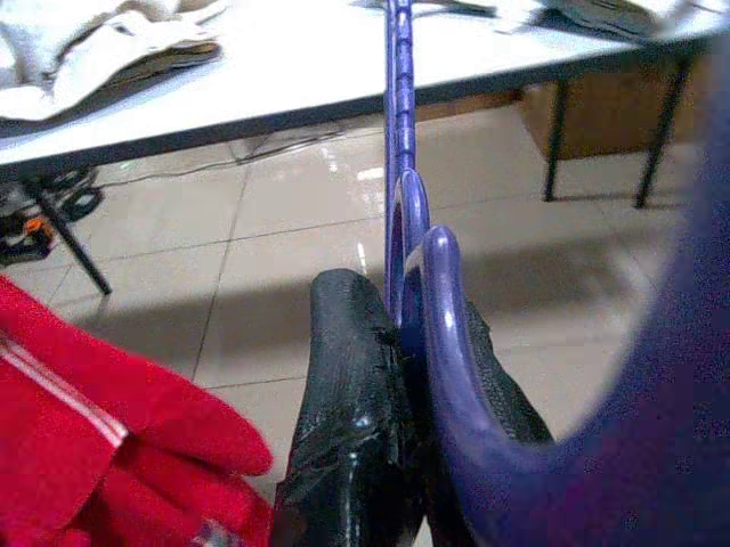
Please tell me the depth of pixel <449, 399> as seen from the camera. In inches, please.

2.4 inches

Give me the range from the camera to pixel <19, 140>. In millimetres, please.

407 millimetres

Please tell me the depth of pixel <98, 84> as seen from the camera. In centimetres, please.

42.5 centimetres

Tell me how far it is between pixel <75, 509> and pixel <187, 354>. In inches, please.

35.7 inches

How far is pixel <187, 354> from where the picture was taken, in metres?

1.102 metres

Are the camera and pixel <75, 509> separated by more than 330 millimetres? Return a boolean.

false

